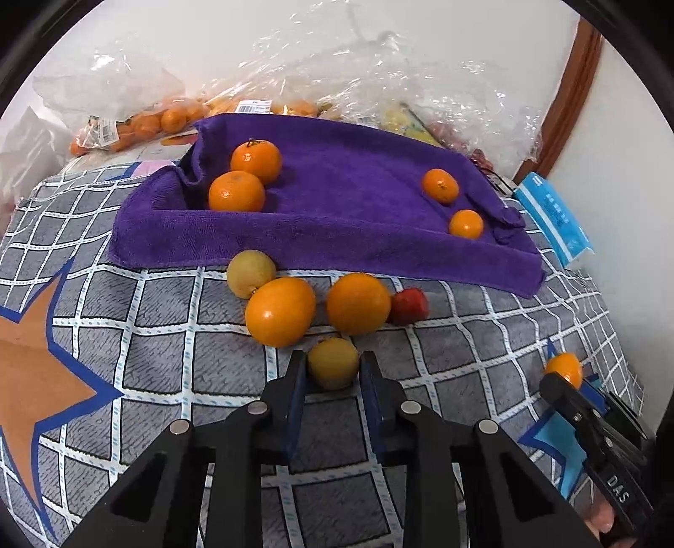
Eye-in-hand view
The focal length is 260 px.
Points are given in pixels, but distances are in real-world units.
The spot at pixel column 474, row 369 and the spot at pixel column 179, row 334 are 17.6 cm apart.
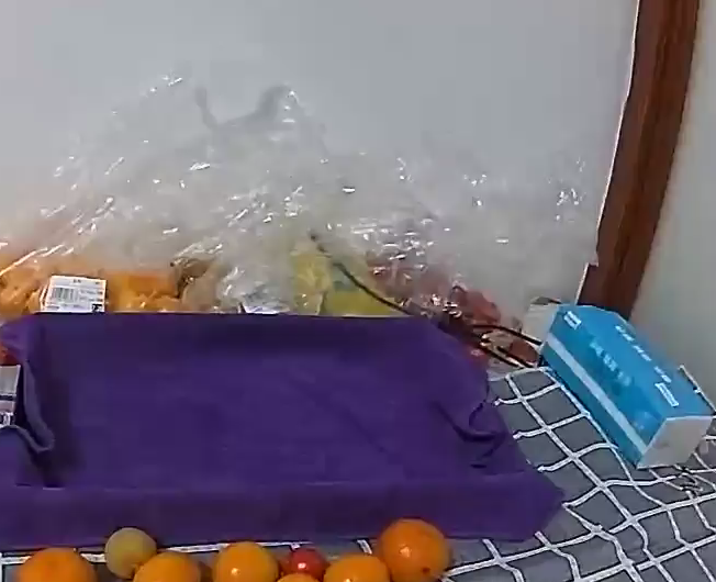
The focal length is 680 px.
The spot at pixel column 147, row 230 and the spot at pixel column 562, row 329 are 38.2 cm apart.
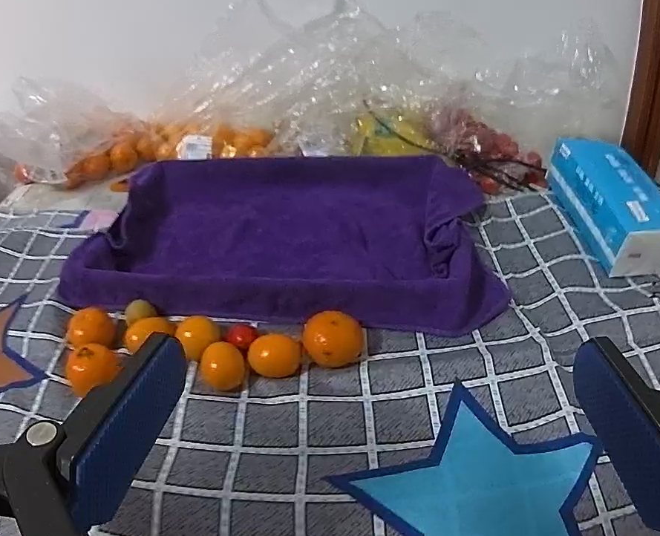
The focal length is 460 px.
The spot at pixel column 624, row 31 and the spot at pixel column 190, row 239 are 65.7 cm apart.
